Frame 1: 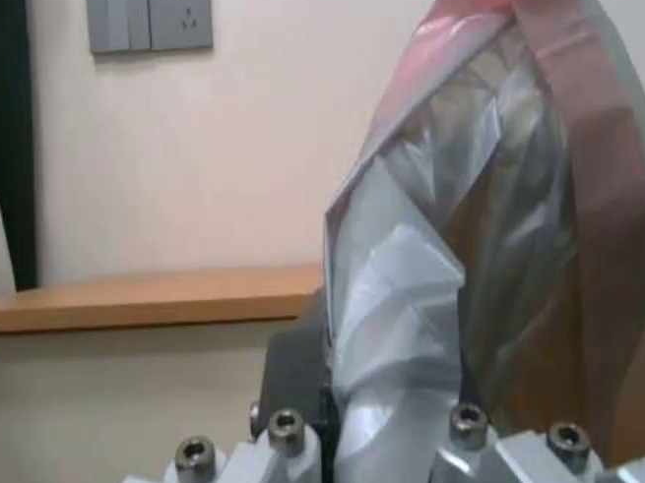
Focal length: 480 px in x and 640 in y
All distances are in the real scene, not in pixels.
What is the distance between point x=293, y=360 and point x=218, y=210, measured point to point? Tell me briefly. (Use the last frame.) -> The Euclidean distance from point x=293, y=360 to point x=218, y=210 measures 56.8 centimetres.
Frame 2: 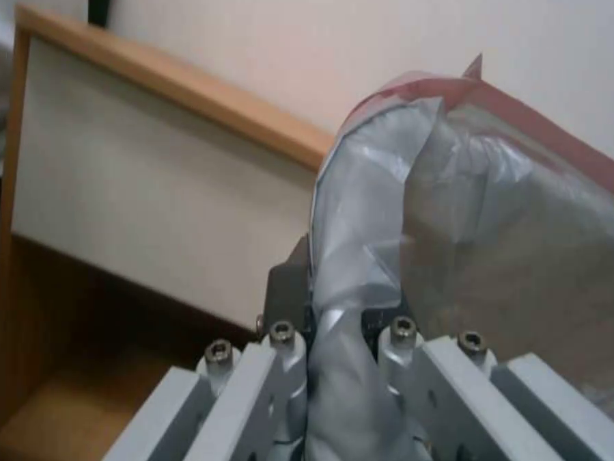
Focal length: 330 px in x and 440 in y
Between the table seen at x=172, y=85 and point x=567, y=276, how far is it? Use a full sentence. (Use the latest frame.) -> From point x=567, y=276 to the table seen at x=172, y=85 it is 28.6 centimetres.
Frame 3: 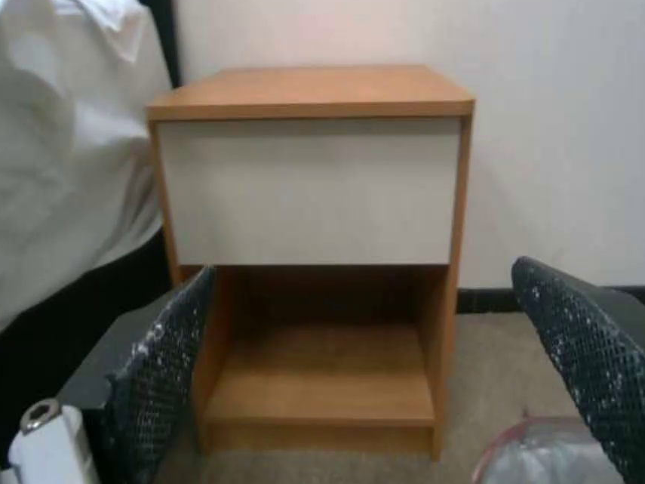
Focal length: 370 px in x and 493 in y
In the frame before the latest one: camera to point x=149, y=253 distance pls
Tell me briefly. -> The camera is separated from point x=149, y=253 by 34.2 centimetres.
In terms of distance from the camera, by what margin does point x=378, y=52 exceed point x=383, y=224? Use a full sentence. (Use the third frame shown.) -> Point x=378, y=52 sits deeper in the scene than point x=383, y=224, by 22.3 centimetres.
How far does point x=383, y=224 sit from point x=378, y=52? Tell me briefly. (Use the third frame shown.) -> Between point x=378, y=52 and point x=383, y=224, the distance is 33.6 centimetres.
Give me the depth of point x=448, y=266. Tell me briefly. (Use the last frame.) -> The camera sees point x=448, y=266 at a depth of 49.4 centimetres.
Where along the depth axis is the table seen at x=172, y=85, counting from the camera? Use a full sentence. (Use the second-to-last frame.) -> The table seen at x=172, y=85 has a depth from the camera of 28.4 centimetres.
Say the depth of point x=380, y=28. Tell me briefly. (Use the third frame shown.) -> Along the camera's viewing axis, point x=380, y=28 is 67.4 centimetres out.
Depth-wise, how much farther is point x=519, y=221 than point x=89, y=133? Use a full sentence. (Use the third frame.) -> Compared with point x=89, y=133, point x=519, y=221 is farther from the lens by 32.6 centimetres.
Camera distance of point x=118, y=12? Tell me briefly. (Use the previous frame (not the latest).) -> In camera coordinates, point x=118, y=12 has a depth of 57.3 centimetres.
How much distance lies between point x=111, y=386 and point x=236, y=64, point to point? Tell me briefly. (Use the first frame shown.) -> The 3D distance between point x=111, y=386 and point x=236, y=64 comes to 40.8 centimetres.
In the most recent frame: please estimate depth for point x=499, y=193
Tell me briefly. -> The camera sees point x=499, y=193 at a depth of 75.8 centimetres.
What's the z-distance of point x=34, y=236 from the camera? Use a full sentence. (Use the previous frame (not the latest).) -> The estimated depth of point x=34, y=236 from the camera is 33.9 centimetres.
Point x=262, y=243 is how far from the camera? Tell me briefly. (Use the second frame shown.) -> The camera sees point x=262, y=243 at a depth of 33.2 centimetres.
